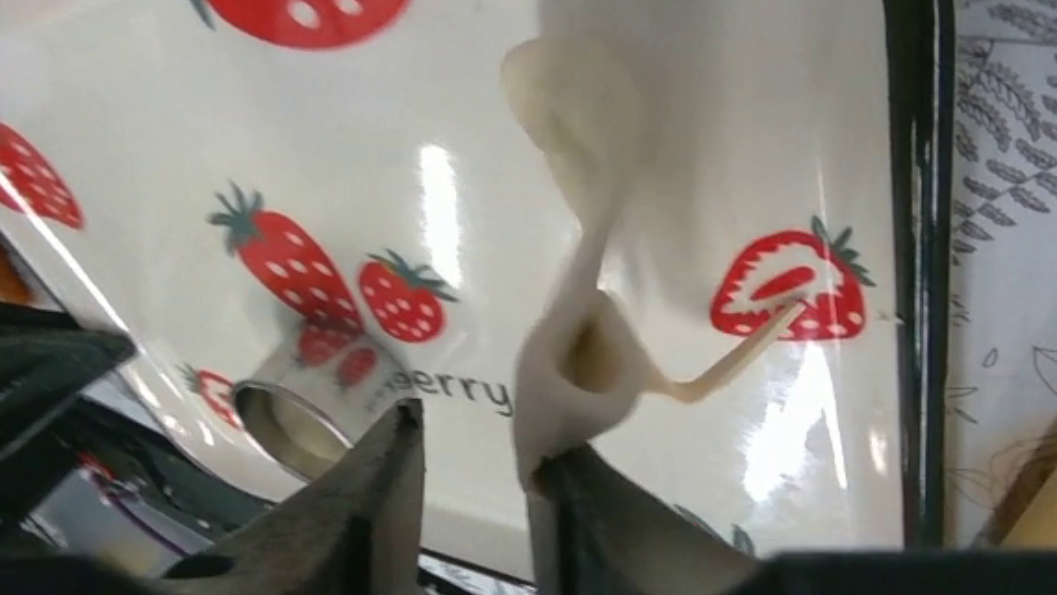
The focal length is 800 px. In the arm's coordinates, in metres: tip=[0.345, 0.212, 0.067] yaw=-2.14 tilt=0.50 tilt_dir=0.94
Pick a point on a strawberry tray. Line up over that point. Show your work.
Strawberry tray: at (201, 95)
Going straight down, the gripper lands at: (596, 227)
Gap right in the picture ≈ -0.126 m
Gap up in the picture ≈ -0.008 m (as if seen from straight overhead; perspective puts the point's pixel above the landing spot)
Picture right, in the arm's axes = (cos(yaw), sin(yaw)) = (cos(-2.14), sin(-2.14)) = (-0.539, -0.842)
Picture up, in the arm's axes = (-sin(yaw), cos(yaw)) = (0.842, -0.539)
Move = gap right × picture right + gap up × picture up = -0.126 × (-0.539, -0.842) + (-0.008) × (0.842, -0.539) = (0.061, 0.110) m
Target = tip + move = (0.345, 0.212) + (0.061, 0.110) = (0.406, 0.322) m
Distance to move = √(0.061² + 0.110²) = 0.126 m
Lined up to begin with (within 0.02 m)? 0.126 ≥ 0.02, so no
